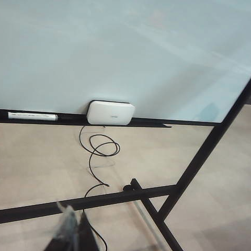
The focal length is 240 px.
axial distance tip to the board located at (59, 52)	430 mm
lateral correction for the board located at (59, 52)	77 mm to the left
